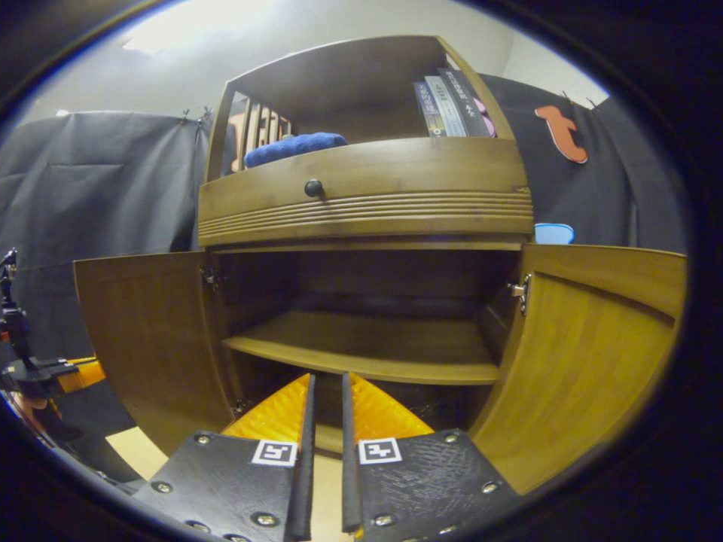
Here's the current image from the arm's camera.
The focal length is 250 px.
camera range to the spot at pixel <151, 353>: 252 mm.
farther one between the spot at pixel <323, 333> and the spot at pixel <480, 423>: The spot at pixel <323, 333>.
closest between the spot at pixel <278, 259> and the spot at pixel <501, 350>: The spot at pixel <501, 350>.
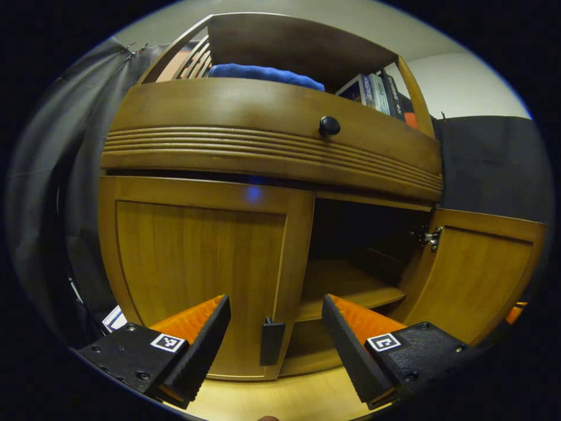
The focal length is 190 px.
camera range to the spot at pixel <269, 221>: 203 mm.
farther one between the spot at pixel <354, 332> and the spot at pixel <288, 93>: The spot at pixel <288, 93>.
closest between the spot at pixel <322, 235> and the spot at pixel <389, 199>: The spot at pixel <389, 199>.
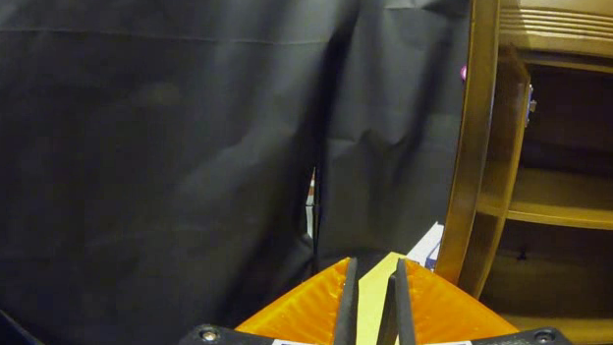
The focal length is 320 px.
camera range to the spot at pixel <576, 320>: 304 mm.
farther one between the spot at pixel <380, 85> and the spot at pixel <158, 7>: The spot at pixel <380, 85>.
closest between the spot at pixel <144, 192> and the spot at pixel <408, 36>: The spot at pixel <144, 192>.
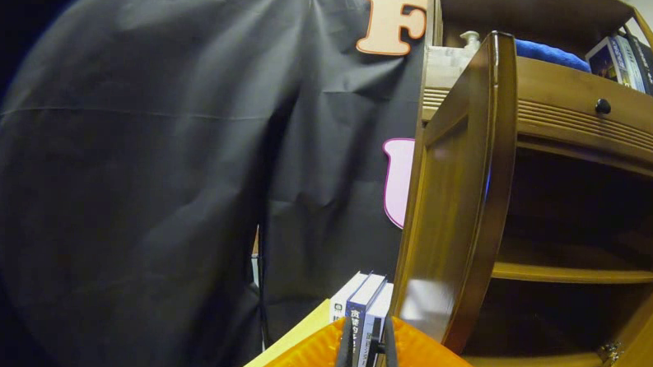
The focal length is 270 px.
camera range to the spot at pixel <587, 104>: 219 mm.
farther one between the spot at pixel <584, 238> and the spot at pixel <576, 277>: The spot at pixel <584, 238>.
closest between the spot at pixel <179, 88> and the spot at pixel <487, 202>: The spot at pixel <487, 202>.
